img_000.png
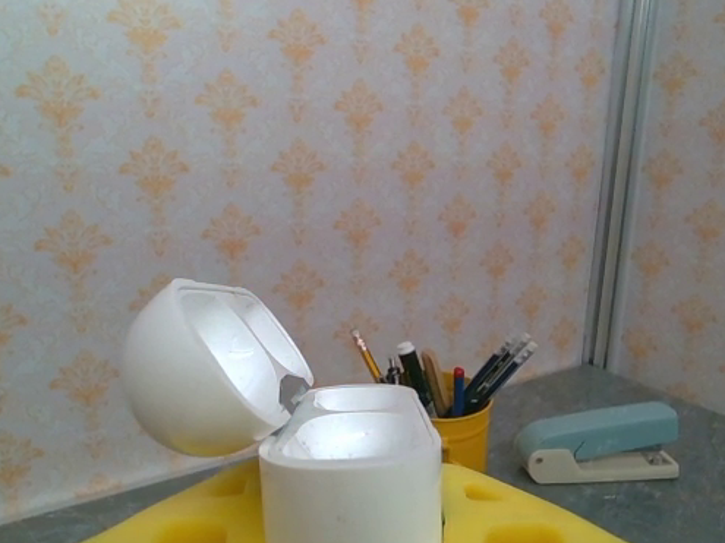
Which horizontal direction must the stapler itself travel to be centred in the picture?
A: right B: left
B
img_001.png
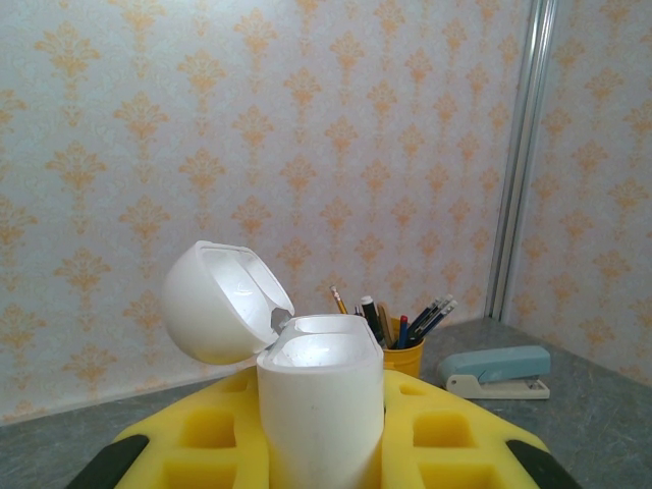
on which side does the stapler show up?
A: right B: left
A
